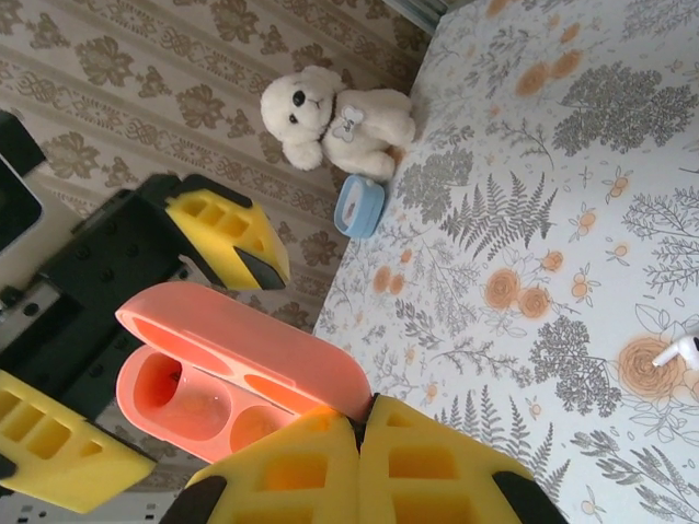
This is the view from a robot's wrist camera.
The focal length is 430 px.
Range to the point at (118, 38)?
23.4in.
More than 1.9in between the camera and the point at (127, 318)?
Yep.
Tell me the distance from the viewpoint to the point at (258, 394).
3.9in.
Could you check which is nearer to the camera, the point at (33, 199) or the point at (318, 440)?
The point at (318, 440).
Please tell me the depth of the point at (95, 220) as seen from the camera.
7.9in.
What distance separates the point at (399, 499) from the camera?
2.2in.
